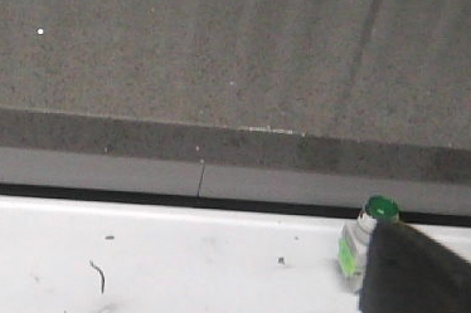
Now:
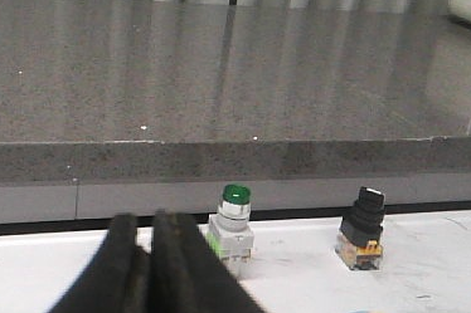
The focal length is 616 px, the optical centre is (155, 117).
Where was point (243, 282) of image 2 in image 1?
hidden
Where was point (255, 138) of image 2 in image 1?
[410, 141]
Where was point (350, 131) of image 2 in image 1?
out of view
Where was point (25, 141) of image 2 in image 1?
[155, 117]
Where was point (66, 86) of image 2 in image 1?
[201, 48]
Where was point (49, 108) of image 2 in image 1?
[182, 77]
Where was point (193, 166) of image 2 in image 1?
[332, 161]
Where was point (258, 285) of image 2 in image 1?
hidden
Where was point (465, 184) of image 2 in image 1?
out of view
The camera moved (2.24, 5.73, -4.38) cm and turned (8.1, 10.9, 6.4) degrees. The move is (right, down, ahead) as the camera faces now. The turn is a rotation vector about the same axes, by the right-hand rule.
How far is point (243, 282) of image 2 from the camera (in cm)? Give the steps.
In image 1: hidden, so can't triangulate
Depth: about 54.7 cm
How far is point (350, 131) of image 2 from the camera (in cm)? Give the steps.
In image 1: out of view, so can't triangulate
Depth: about 64.6 cm
